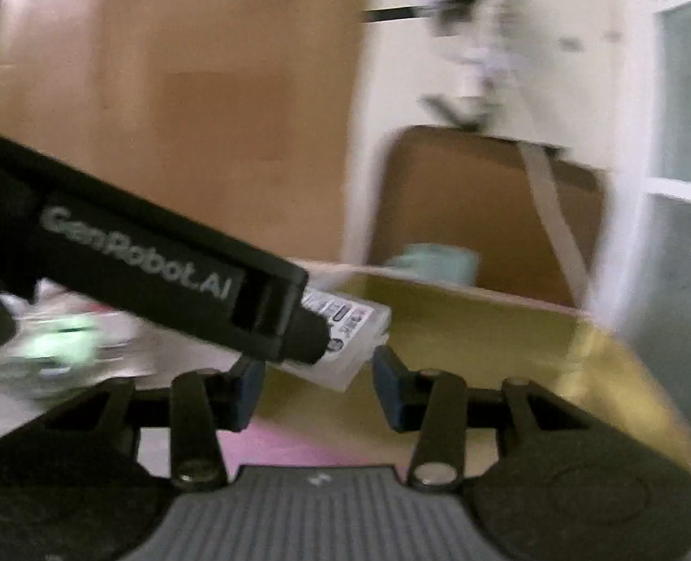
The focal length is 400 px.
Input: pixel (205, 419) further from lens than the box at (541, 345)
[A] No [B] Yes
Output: [A]
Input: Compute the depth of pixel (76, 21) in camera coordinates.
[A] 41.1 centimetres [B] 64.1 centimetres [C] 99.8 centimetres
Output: [A]
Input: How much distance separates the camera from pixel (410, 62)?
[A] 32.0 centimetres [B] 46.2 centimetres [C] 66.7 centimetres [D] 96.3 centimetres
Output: [B]
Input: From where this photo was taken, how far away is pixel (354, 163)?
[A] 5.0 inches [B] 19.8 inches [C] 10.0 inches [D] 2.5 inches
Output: [B]
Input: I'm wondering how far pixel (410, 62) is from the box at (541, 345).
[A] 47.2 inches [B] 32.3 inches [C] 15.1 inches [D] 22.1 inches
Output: [C]
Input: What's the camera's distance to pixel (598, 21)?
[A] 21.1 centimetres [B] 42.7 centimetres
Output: [B]
